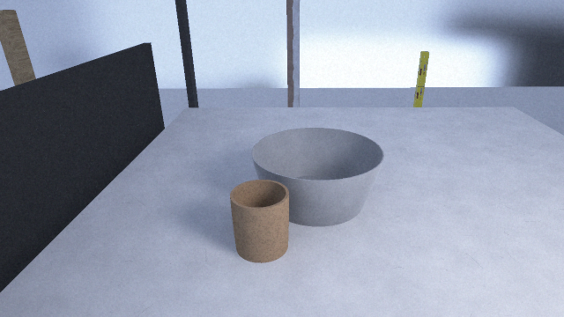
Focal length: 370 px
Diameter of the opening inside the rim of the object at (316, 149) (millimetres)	224 millimeters
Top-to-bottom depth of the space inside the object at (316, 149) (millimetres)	95 millimeters
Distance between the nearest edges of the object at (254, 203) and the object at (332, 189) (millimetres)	8 millimeters
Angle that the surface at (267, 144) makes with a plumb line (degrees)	11 degrees
